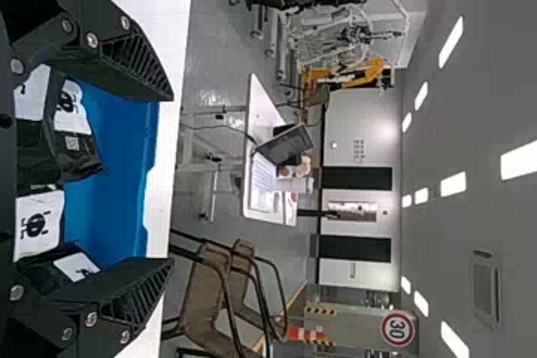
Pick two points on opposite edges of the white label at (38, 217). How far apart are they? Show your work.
Real size: about 6.2 cm
Edges: (37, 254), (40, 194)
Size in pixels = sqrt((40 - 37)^2 + (254 - 194)^2) = 60 px
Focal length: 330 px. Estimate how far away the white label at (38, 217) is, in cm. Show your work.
Depth = focal length * real size / size in pixels = 330 * 6.2 / 60 = 34.1 cm
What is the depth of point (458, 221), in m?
4.981
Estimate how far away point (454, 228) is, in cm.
518.3
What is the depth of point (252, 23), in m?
3.605
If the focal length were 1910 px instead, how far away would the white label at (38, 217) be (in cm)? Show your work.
Depth = focal length * real size / size in pixels = 1910 * 6.2 / 60 = 197.4 cm
